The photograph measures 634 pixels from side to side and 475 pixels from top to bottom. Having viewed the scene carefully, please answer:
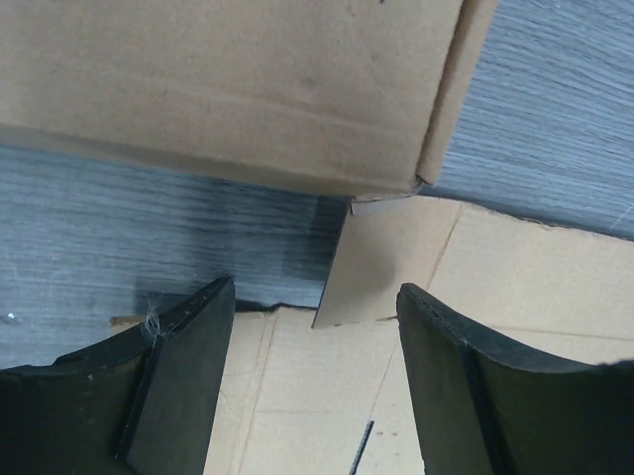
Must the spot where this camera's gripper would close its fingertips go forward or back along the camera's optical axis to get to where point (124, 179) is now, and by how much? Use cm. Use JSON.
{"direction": "back", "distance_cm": 2.0}

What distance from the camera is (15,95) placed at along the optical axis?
0.210ft

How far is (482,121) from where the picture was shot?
0.514 feet

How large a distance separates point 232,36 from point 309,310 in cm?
11.8

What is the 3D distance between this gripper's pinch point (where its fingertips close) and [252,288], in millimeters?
25

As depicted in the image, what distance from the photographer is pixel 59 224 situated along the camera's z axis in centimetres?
12.9

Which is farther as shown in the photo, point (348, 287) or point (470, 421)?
point (348, 287)

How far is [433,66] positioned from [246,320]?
0.386ft

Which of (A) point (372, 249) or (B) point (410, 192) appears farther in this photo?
(A) point (372, 249)

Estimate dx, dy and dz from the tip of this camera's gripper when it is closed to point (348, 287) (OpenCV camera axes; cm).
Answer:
(1.4, 0.2, 0.1)

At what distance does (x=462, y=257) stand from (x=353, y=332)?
6.0 cm

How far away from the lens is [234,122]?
0.244 ft

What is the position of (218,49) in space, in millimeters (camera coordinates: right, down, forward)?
(-18, -34, 69)

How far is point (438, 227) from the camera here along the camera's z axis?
161 mm

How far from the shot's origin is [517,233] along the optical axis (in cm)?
18.0

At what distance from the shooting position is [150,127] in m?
0.07

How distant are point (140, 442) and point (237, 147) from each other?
0.06 meters

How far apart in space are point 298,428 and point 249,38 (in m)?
0.17

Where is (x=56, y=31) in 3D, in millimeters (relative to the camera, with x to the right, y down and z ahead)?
(-42, -34, 62)

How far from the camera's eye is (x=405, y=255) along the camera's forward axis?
0.16 metres

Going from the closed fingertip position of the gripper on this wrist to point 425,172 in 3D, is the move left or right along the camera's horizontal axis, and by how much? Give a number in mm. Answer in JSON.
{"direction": "right", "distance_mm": 27}

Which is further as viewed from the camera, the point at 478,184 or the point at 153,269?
the point at 478,184

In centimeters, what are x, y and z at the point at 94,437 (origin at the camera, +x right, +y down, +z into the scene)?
(-3.6, 3.2, 6.1)

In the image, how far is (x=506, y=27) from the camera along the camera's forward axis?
14.6 cm

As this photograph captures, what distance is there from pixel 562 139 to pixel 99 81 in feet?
0.59

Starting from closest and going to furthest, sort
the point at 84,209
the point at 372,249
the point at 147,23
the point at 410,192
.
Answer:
1. the point at 147,23
2. the point at 410,192
3. the point at 84,209
4. the point at 372,249

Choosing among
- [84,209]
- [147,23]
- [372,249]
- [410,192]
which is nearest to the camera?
[147,23]
